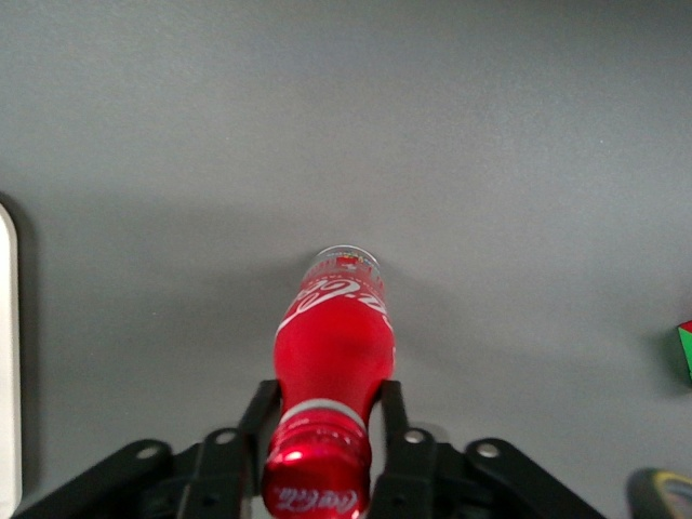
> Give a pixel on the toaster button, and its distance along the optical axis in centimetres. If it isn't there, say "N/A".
N/A
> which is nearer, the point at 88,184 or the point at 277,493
point at 277,493
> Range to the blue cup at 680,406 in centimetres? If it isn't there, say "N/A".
N/A
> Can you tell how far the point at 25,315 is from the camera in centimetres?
29.0
